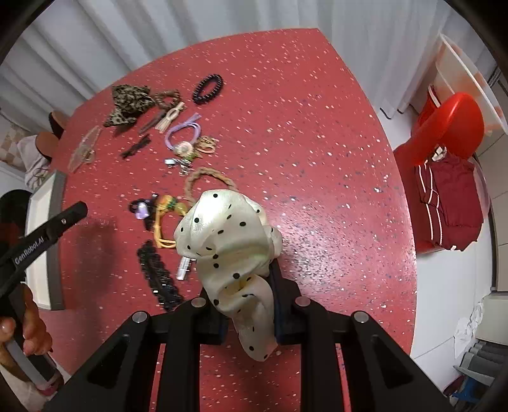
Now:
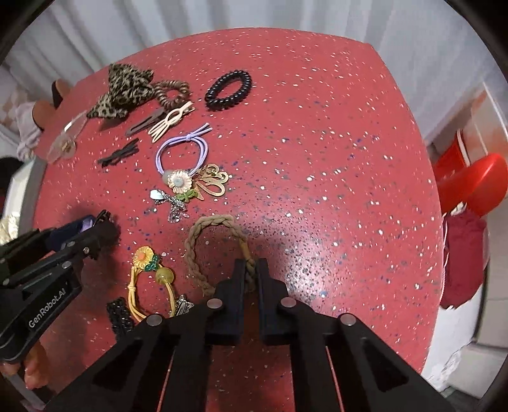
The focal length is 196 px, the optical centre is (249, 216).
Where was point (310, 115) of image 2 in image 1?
[266, 93]
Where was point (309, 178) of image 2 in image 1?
[269, 130]
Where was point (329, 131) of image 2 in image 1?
[280, 100]
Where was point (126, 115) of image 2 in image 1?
[135, 121]
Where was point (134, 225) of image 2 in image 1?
[155, 186]
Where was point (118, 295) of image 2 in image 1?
[146, 239]
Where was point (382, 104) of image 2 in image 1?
[324, 73]
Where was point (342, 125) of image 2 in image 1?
[290, 94]
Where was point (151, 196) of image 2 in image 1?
[166, 163]
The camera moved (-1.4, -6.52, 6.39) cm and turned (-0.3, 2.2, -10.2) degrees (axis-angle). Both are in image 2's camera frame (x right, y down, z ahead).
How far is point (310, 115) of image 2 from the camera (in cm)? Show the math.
Match in image 1: (266, 93)
Lens distortion: too large to triangulate
Depth: about 16.1 cm
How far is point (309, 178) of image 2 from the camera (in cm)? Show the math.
Match in image 1: (269, 130)
Lens distortion: too large to triangulate
Depth: about 14.4 cm
